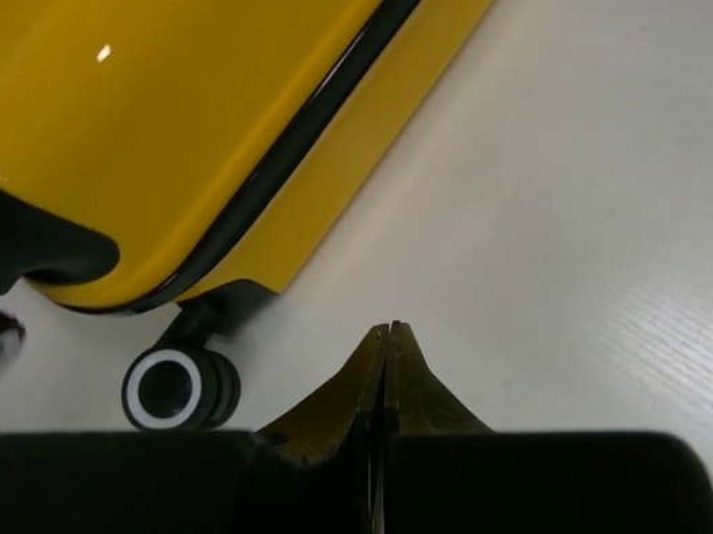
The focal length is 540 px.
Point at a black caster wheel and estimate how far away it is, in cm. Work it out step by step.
Position in the image: (179, 386)
Endpoints: (123, 386), (239, 386)
Size in the image = 239 - 123 = 116 px
Real size ≈ 6.6 cm
Distance = focal length * real size / size in the image = 540 * 6.6 / 116 = 30.7 cm
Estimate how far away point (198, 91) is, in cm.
20.0
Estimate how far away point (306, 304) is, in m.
0.360
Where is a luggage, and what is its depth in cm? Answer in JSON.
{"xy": [187, 98], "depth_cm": 19.9}
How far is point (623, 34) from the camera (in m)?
0.360
